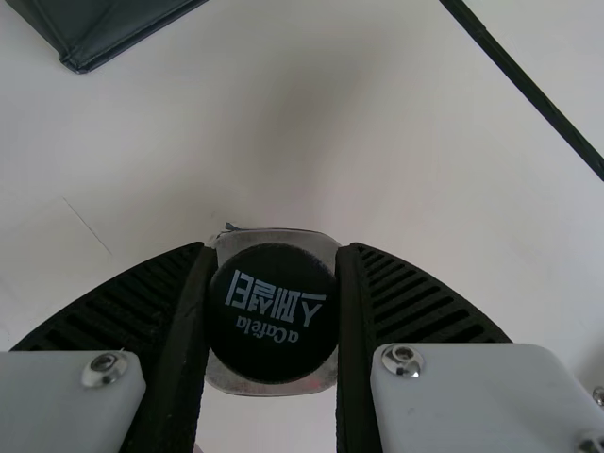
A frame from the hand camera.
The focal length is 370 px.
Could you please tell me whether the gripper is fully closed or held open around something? Held open around an object
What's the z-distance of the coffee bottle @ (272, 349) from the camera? 0.102m.
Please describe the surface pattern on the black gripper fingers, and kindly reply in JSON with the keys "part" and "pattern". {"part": "black gripper fingers", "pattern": "parallel ridges"}
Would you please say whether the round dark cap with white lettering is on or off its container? It is on
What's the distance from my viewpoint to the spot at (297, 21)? 0.295m.
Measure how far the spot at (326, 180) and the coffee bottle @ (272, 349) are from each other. 0.190m.
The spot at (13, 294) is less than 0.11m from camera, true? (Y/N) N.
